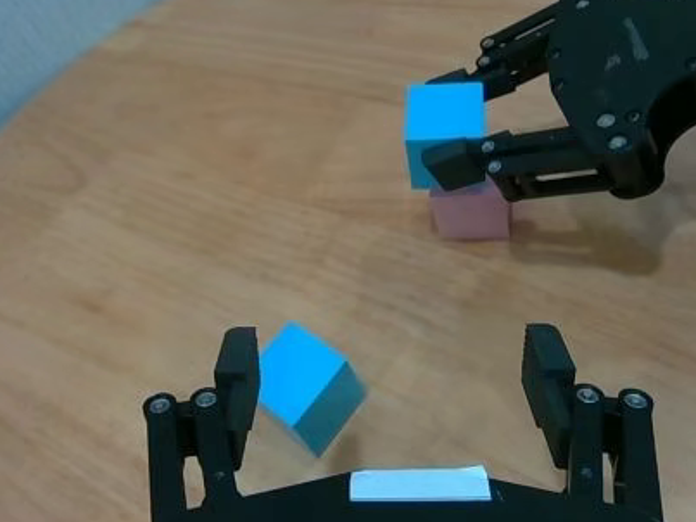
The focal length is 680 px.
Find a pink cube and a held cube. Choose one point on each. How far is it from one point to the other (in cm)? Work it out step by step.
Pink cube: at (468, 211), depth: about 28.2 cm
Held cube: at (446, 118), depth: about 25.6 cm
Difference in the image plane: about 3.9 cm
Depth difference = 28.2 - 25.6 = 2.6 cm
Total distance = sqrt(difference in the image plane^2 + depth difference^2) = sqrt(3.9^2 + 2.6^2) = 4.7 cm
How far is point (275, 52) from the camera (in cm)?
43.3
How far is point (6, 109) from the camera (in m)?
0.477
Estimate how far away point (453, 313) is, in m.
0.275
